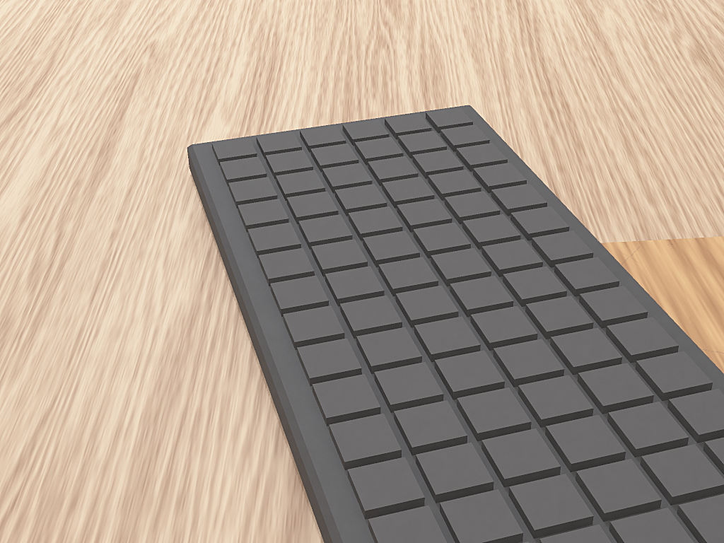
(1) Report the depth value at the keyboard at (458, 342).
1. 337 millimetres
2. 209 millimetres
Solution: 1.
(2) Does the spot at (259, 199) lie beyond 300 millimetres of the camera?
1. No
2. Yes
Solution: 2.
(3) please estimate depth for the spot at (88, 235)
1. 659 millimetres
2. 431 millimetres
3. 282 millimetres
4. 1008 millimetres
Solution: 2.
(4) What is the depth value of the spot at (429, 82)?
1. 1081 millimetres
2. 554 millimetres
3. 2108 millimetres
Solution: 2.
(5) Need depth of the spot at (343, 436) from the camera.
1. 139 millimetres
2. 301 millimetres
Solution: 2.
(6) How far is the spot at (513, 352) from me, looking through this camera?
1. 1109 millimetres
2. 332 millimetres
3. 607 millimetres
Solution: 2.
